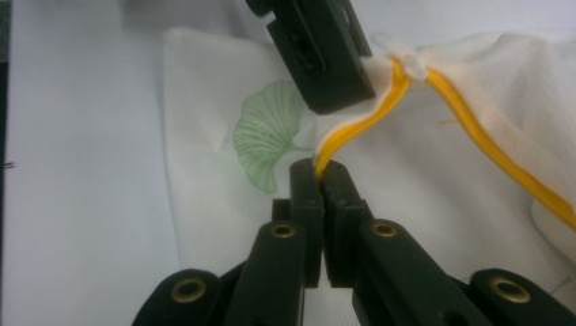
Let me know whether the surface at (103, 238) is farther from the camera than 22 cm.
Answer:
No
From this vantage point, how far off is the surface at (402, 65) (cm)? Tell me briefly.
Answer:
Relative to the camera, the surface at (402, 65) sits at a depth of 9.0 cm.
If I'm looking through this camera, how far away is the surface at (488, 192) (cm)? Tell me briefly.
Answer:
Looking through the camera, the surface at (488, 192) is about 13.7 cm away.
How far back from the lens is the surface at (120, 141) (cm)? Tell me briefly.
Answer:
In this image, the depth of the surface at (120, 141) is roughly 13.4 cm.
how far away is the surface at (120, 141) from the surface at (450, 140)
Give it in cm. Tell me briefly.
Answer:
The real-world distance between the surface at (450, 140) and the surface at (120, 141) is approximately 15.8 cm.
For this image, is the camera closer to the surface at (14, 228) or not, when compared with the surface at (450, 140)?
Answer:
Yes
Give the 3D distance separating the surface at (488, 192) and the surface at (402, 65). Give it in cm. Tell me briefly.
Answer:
Measured in 3D, the distance from the surface at (488, 192) to the surface at (402, 65) is 8.7 cm.
